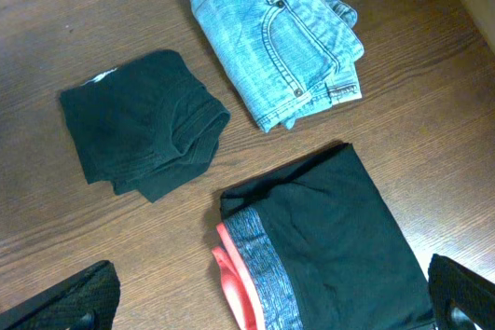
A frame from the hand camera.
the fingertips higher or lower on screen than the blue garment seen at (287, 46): lower
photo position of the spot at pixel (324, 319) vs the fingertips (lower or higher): lower
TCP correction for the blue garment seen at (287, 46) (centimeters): right 2.9, then up 5.3
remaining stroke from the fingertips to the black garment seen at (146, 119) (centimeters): 25.4
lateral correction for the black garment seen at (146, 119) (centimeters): left 12.9
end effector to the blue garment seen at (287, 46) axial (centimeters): 30.5
